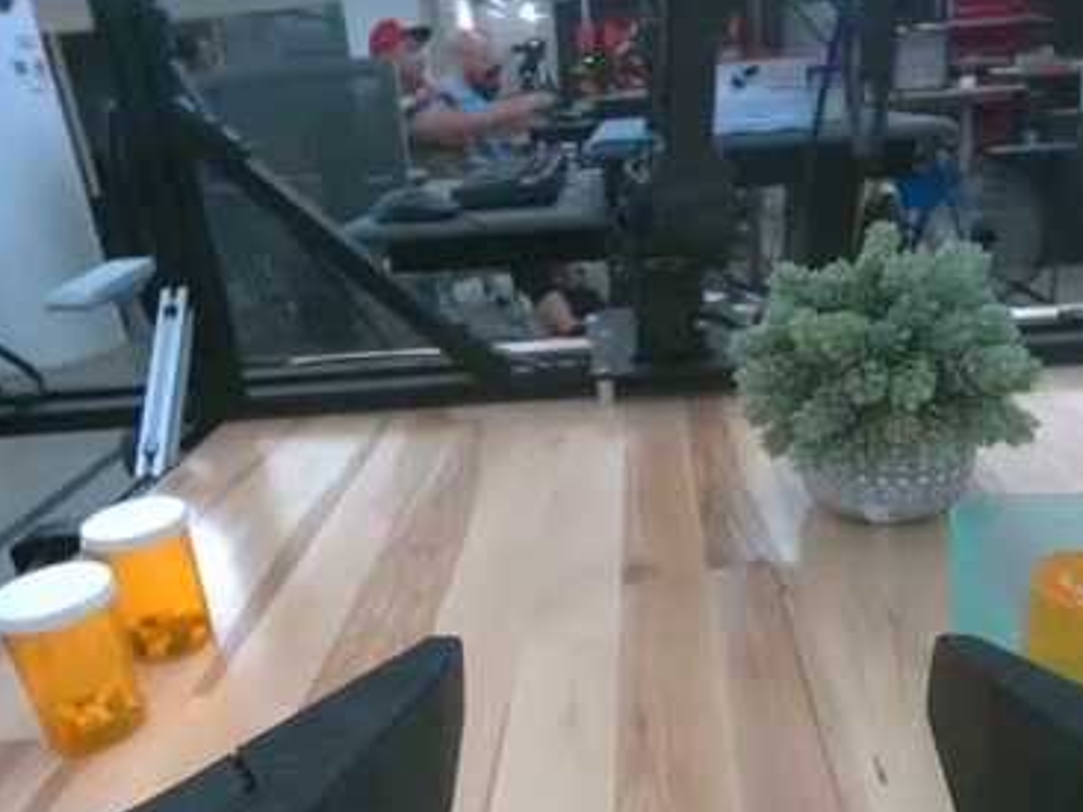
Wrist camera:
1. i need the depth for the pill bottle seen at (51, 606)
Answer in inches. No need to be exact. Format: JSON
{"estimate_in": 14}
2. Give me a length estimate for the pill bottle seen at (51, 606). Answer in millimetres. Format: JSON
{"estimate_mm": 72}
